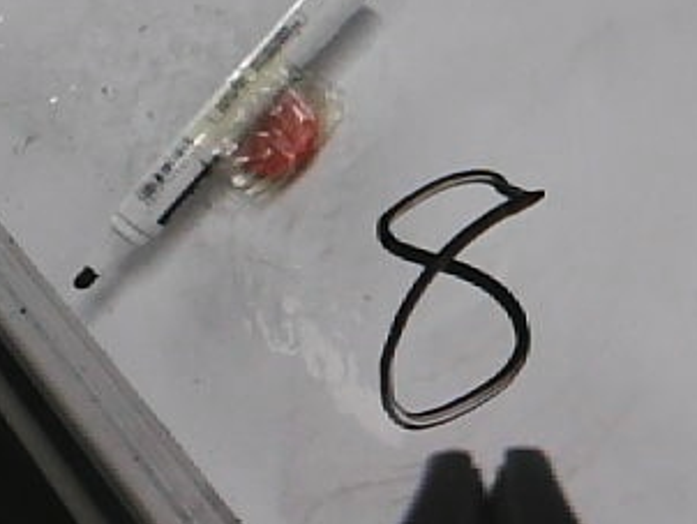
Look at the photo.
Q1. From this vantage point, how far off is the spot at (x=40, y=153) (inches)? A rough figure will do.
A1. 17

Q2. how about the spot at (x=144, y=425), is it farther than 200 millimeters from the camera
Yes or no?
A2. yes

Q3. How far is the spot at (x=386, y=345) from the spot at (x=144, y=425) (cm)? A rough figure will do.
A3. 8

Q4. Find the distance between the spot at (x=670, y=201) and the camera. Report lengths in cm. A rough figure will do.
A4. 30

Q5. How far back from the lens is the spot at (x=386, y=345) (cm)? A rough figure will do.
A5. 33

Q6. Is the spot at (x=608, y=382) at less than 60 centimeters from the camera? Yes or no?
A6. yes

